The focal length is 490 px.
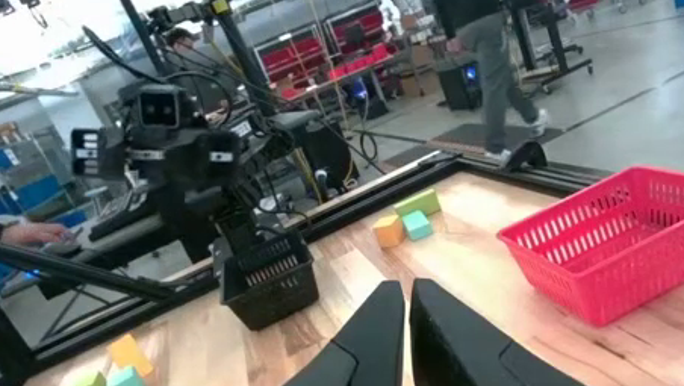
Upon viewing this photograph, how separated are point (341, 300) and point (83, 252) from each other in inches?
31.22

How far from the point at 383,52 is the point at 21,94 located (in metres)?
2.849

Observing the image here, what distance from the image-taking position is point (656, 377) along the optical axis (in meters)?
0.286

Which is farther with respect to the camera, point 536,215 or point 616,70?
point 616,70

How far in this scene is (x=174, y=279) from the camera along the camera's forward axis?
0.816m

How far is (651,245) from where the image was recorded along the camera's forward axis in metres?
0.321

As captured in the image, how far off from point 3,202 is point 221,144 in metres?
4.186

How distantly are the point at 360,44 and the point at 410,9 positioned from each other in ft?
1.762

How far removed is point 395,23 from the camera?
166.41 inches

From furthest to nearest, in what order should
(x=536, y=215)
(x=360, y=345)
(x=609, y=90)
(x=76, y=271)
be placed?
(x=609, y=90) > (x=76, y=271) > (x=536, y=215) > (x=360, y=345)

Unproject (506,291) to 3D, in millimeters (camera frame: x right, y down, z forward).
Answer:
(150, 90, 436)

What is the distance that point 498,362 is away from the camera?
6.5cm

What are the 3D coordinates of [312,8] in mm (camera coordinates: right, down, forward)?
(-229, -1461, 3970)

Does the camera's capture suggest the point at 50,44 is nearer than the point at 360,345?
No

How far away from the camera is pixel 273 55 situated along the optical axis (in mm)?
3971

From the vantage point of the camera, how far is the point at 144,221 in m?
1.174

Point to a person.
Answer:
(477,11)

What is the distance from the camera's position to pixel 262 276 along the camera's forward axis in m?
0.691
